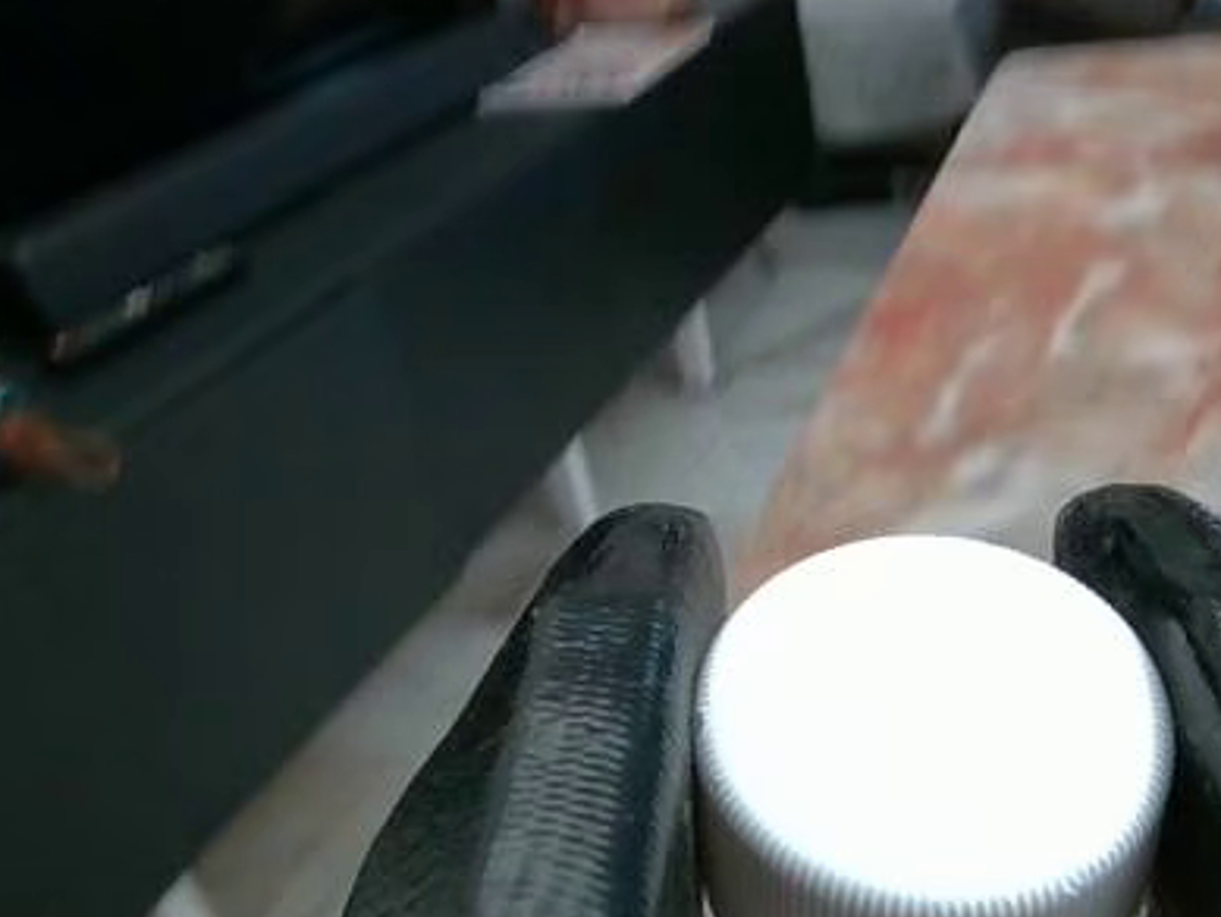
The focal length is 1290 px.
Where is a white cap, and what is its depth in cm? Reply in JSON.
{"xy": [933, 745], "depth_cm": 7.2}
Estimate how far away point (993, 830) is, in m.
0.068
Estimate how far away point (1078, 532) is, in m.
0.094
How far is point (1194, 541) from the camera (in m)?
0.084
